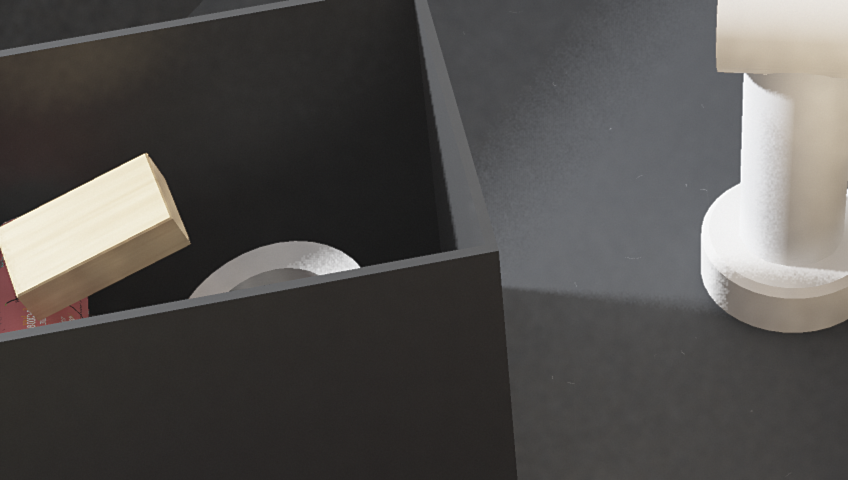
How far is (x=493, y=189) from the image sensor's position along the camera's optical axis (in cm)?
127.8

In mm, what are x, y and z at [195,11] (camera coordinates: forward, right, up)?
(1425, -152, 152)

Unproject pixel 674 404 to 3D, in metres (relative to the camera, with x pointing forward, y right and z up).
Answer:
(1.147, 0.135, -0.088)

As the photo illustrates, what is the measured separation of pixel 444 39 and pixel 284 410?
18.19 inches

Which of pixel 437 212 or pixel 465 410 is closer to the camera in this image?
pixel 465 410

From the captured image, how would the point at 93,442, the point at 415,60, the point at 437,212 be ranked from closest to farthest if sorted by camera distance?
the point at 93,442, the point at 415,60, the point at 437,212

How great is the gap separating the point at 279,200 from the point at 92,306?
0.407 feet

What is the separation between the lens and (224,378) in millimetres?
955

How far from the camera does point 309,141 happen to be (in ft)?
3.698

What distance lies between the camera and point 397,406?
988mm

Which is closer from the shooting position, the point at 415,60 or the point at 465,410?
the point at 465,410

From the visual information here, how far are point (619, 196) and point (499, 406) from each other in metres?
0.295

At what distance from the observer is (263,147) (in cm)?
112.5

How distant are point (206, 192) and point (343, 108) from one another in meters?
0.089

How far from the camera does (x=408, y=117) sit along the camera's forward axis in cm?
112.8

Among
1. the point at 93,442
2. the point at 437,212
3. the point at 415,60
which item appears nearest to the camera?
the point at 93,442

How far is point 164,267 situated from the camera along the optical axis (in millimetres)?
1172

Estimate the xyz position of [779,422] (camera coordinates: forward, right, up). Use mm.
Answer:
(1132, 188, -97)

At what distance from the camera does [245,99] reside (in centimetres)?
110.0

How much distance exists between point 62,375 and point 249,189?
234 millimetres

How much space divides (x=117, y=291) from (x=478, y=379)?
0.276m

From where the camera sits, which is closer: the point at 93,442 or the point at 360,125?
the point at 93,442

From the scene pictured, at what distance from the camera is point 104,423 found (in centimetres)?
96.2
